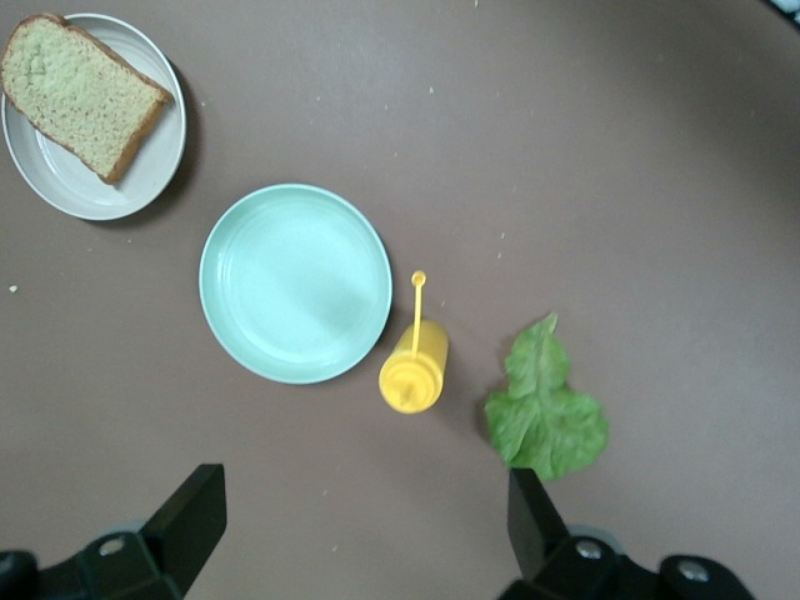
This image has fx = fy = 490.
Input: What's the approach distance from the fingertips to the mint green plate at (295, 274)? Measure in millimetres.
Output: Roughly 342 mm ahead of the tips.
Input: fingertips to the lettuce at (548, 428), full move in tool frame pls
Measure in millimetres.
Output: In the end effector's own frame, reaching the lettuce at (548, 428) takes a move of 159 mm to the right, 104 mm down and 310 mm forward.
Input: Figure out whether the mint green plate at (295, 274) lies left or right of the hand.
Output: It's left for the mint green plate at (295, 274).
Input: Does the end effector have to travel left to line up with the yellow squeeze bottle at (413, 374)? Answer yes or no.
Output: no
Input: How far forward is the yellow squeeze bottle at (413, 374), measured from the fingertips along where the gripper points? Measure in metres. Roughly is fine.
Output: Roughly 0.18 m.
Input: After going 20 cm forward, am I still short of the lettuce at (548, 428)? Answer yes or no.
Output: yes
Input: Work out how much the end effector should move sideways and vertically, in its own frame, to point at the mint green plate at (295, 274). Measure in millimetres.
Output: You'd move 96 mm to the left and 49 mm up.
